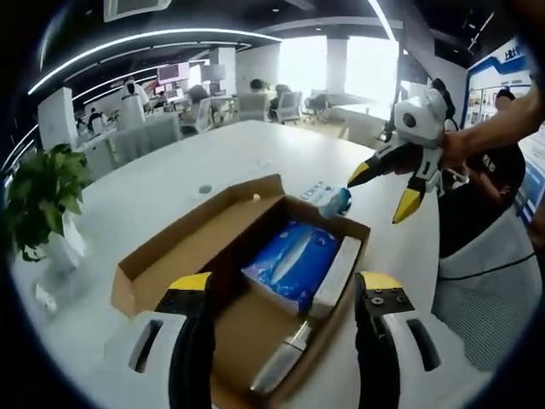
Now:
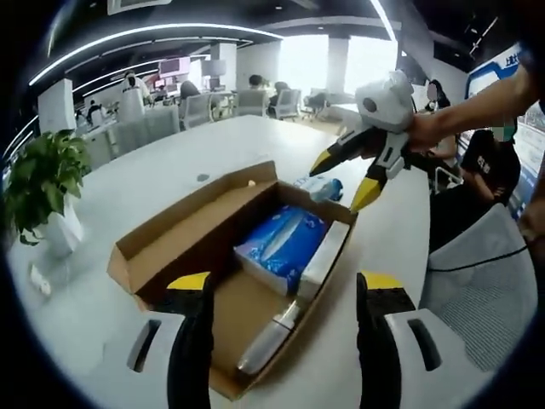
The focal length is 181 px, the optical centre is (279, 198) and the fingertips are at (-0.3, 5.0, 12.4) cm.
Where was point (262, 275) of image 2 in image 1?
[272, 297]
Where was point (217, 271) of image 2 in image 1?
[224, 293]
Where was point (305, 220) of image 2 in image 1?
[314, 237]
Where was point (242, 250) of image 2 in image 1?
[250, 273]
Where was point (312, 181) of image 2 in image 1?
[320, 192]
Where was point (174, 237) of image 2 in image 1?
[177, 256]
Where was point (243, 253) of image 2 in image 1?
[251, 275]
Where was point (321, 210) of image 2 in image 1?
[331, 226]
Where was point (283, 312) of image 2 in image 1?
[294, 333]
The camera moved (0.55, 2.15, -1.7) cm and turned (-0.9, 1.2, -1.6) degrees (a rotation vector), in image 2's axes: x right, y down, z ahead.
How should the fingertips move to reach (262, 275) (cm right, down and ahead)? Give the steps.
In image 1: (272, 297)
Lens distortion: too large to triangulate
Depth: about 23.6 cm
Right of the camera: about -2.3 cm
Down from the camera: about 10.8 cm
Offset = (right, down, depth) - fingertips = (-2.3, 10.8, 23.6) - (-0.3, 5.0, 12.4) = (-2.0, 5.8, 11.2) cm
Between the fingers? no
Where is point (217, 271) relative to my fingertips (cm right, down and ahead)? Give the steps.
In image 1: (224, 293)
Lens distortion: too large to triangulate
Depth: about 24.5 cm
Right of the camera: about -9.3 cm
Down from the camera: about 11.0 cm
Offset = (right, down, depth) - fingertips = (-9.3, 11.0, 24.5) - (-0.3, 5.0, 12.4) = (-9.0, 6.0, 12.1) cm
Between the fingers? no
